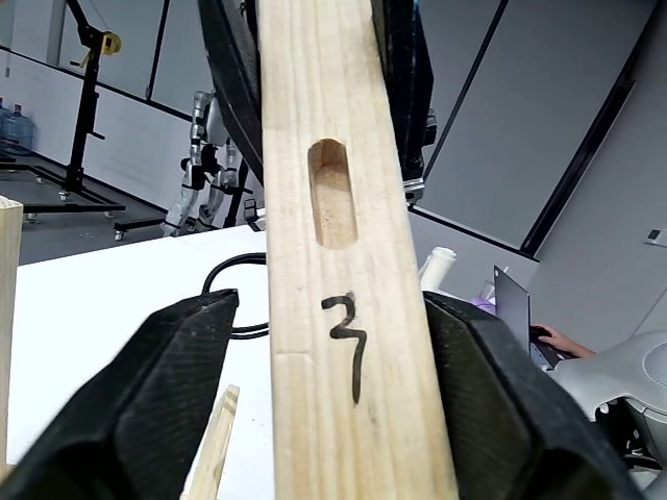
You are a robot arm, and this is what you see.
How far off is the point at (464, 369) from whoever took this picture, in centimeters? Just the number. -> 6.6
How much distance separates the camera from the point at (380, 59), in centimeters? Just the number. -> 9.9
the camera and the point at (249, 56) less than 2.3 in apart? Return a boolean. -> False
